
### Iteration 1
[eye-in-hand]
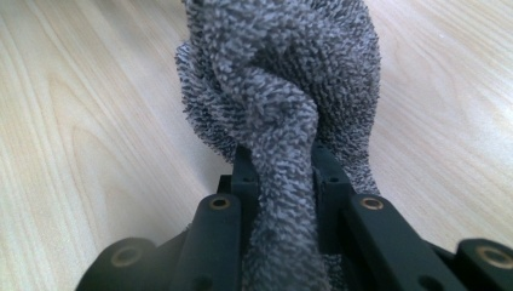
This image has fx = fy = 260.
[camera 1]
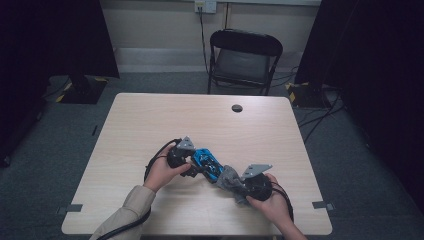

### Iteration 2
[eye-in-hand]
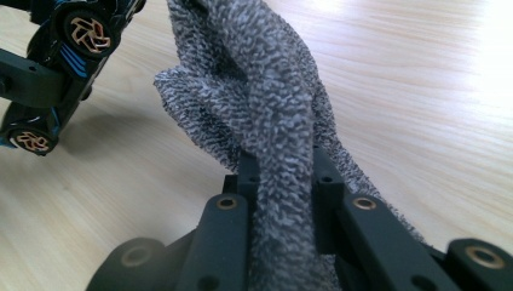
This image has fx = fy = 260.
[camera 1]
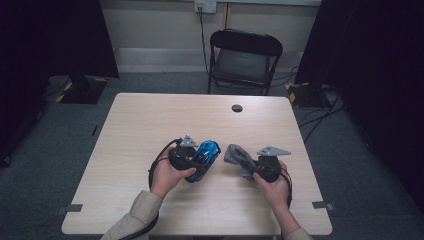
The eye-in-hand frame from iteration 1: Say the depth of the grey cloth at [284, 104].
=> Approximately 7.8 centimeters.
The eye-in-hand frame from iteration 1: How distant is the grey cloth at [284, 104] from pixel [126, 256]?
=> Approximately 5.6 centimeters.
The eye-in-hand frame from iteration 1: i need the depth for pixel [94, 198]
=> Approximately 12.8 centimeters.
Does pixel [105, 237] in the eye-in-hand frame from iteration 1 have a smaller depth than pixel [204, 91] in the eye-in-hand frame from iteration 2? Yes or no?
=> No.
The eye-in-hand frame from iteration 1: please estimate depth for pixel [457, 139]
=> Approximately 13.6 centimeters.
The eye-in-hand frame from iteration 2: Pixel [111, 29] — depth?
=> Approximately 12.6 centimeters.
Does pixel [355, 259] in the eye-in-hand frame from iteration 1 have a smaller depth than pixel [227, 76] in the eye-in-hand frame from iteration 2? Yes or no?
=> Yes.
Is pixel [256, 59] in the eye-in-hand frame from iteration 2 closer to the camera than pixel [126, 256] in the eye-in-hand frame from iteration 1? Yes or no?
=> No.
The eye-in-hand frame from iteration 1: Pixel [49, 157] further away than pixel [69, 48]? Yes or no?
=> No.
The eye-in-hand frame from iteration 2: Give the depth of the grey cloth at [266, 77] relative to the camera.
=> Approximately 7.9 centimeters.
